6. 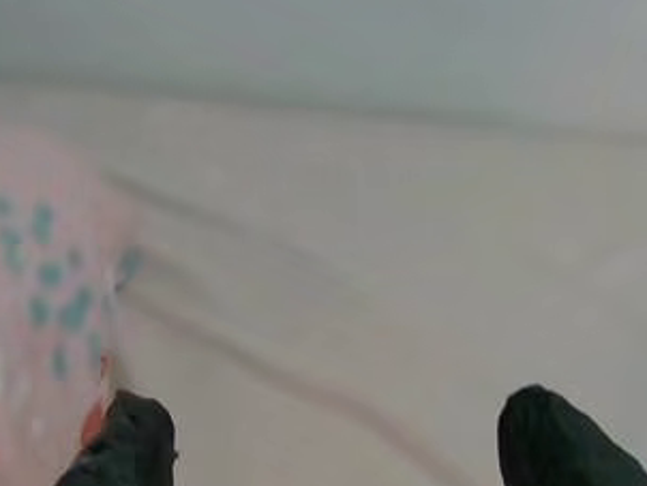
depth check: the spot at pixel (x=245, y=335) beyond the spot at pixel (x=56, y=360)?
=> yes
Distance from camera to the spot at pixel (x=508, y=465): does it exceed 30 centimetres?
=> no
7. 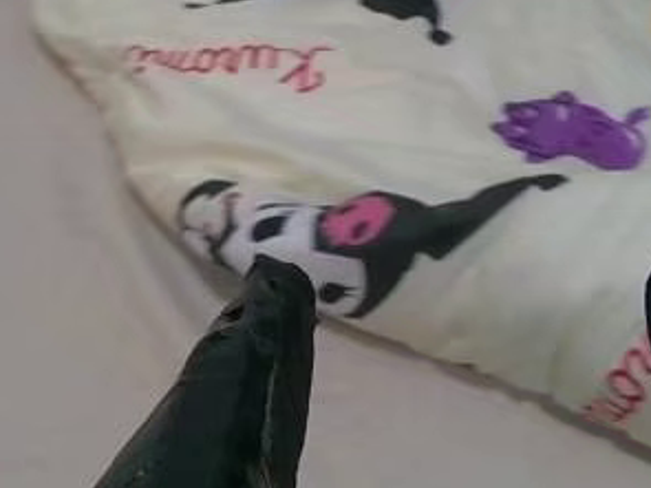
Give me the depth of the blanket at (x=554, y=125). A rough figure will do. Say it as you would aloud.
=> sixty-two centimetres
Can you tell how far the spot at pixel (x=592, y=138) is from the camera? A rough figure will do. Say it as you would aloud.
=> sixty-one centimetres
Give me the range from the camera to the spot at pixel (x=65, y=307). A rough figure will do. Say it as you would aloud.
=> fifty-nine centimetres
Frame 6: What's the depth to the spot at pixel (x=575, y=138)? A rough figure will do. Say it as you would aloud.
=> ninety-five centimetres
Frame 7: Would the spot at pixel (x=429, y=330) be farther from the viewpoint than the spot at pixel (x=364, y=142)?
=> no
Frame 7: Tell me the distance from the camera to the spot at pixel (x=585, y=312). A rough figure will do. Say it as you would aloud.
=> forty-six centimetres
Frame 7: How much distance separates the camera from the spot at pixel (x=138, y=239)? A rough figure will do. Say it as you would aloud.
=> sixty-two centimetres
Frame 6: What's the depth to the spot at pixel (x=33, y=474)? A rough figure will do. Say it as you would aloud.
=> thirty-one centimetres
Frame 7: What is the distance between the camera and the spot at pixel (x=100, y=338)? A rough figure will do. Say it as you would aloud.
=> fifty-seven centimetres
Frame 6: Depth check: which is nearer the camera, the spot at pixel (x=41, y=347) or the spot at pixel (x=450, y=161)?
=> the spot at pixel (x=41, y=347)
